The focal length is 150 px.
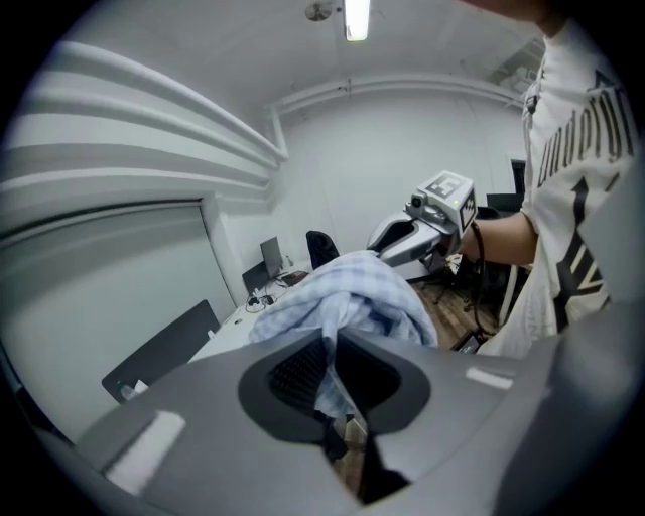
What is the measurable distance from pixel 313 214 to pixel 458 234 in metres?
2.004

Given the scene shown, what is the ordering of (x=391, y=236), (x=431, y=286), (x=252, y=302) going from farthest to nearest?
1. (x=431, y=286)
2. (x=252, y=302)
3. (x=391, y=236)

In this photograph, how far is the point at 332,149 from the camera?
1.793 m

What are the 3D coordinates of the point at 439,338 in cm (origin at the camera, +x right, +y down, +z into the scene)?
(115.5, 81.7, 119.0)

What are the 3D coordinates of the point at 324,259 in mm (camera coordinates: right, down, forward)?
(2, 30, 1414)

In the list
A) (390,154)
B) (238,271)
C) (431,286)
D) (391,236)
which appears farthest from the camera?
(431,286)

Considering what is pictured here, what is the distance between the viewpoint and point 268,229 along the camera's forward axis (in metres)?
2.004

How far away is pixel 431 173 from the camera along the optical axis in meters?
1.662

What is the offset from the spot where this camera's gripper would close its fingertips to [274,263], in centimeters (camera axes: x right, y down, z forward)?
(-54.5, 2.5, 150.2)

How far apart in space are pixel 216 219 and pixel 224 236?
178mm

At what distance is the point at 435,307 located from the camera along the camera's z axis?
61.90 inches

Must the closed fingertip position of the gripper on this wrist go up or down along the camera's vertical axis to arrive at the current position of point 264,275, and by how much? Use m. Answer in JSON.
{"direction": "down", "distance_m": 0.156}

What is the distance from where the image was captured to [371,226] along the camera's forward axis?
6.564 ft

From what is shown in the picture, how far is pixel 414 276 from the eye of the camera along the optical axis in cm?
210.0

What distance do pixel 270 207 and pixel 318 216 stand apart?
29.08 inches

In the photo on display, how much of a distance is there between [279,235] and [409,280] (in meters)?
2.087

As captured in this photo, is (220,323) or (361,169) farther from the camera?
(361,169)

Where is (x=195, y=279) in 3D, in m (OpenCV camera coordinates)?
(-1.068, 0.194, 1.034)

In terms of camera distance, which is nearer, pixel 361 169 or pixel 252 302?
pixel 252 302

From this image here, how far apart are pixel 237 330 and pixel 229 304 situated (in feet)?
1.928

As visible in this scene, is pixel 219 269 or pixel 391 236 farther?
pixel 219 269

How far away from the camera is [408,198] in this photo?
5.946 ft

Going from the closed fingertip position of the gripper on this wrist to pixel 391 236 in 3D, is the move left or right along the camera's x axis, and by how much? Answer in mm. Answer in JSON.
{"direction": "right", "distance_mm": 107}

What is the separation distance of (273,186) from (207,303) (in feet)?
5.840

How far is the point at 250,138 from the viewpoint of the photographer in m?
0.886

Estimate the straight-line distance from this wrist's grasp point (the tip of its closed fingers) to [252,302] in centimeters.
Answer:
123.2

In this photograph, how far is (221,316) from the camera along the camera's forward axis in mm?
1208
